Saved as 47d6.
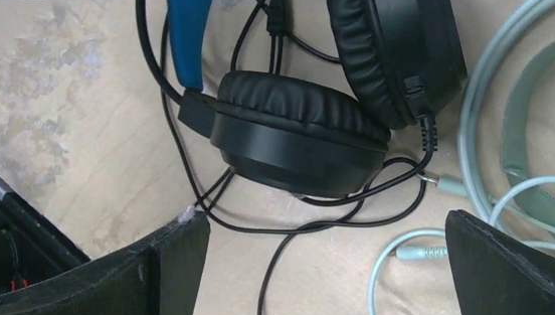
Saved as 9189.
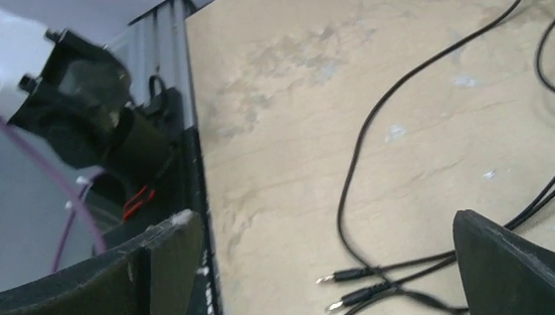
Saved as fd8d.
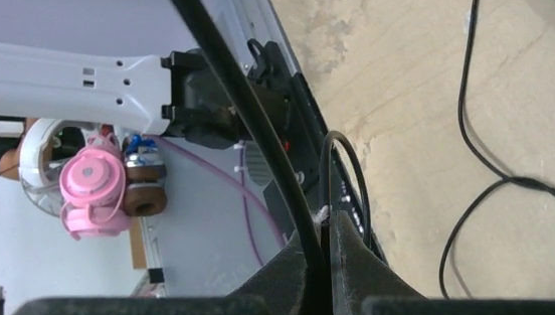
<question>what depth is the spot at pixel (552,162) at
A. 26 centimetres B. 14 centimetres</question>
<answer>A.</answer>
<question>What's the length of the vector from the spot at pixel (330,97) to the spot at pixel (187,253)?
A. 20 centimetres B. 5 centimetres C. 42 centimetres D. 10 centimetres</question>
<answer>C.</answer>
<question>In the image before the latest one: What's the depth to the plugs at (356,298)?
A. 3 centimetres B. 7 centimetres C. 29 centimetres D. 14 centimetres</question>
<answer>C.</answer>
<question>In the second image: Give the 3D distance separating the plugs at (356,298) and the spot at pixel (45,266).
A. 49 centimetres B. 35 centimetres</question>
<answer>B.</answer>
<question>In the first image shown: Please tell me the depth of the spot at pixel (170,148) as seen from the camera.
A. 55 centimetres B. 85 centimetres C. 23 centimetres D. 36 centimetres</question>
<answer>D.</answer>
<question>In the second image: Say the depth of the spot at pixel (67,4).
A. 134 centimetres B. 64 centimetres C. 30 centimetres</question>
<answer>B.</answer>
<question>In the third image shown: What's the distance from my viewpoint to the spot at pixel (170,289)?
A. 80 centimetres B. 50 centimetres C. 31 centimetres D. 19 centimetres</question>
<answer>A.</answer>
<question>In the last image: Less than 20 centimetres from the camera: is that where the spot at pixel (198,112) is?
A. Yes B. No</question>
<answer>B.</answer>
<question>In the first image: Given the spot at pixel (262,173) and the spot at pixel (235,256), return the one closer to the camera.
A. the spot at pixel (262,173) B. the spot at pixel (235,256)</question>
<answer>A.</answer>
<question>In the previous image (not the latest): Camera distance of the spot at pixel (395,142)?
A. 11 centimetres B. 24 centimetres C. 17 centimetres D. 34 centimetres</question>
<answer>D.</answer>
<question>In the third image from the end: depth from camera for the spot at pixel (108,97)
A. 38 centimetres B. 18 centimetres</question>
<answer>A.</answer>
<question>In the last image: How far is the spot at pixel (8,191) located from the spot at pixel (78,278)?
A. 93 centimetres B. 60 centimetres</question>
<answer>B.</answer>
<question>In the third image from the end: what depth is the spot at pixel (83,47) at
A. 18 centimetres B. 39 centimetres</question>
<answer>B.</answer>
